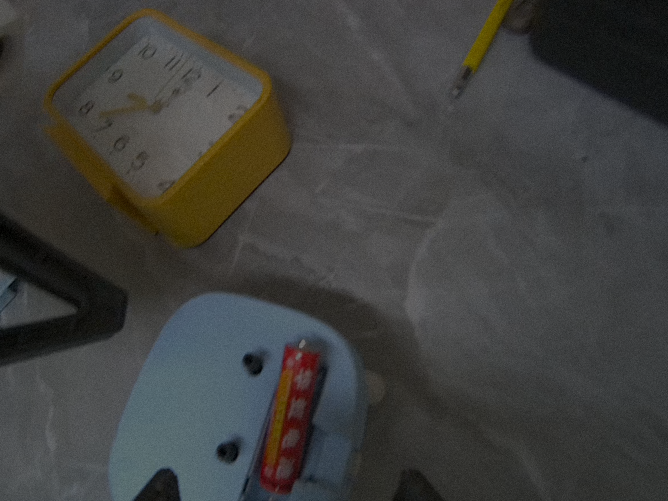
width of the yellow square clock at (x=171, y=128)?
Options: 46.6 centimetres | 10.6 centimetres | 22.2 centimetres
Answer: 10.6 centimetres
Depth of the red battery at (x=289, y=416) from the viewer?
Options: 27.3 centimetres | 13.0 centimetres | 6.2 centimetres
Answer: 13.0 centimetres
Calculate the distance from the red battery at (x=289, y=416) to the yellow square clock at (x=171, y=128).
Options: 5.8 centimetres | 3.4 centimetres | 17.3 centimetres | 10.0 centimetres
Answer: 17.3 centimetres
